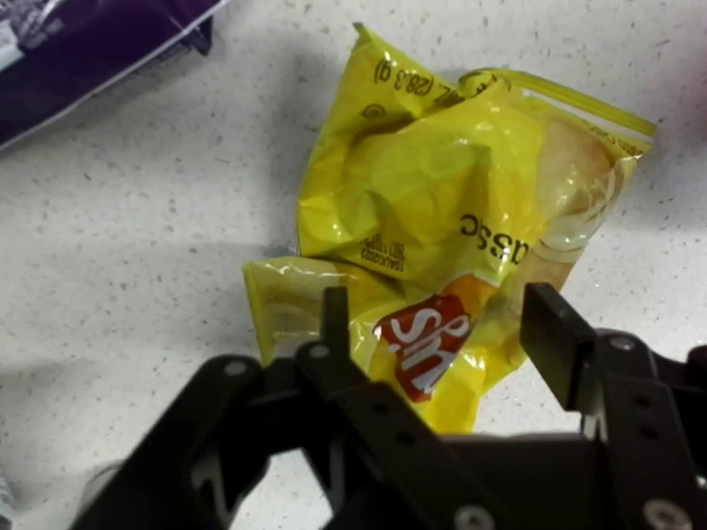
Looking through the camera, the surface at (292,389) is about 5 inches away.
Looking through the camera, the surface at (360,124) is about 6 inches away.
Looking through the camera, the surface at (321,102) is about 7 inches away.
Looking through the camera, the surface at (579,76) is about 8 inches away.
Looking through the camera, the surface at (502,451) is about 4 inches away.
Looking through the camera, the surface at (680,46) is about 8 inches away.
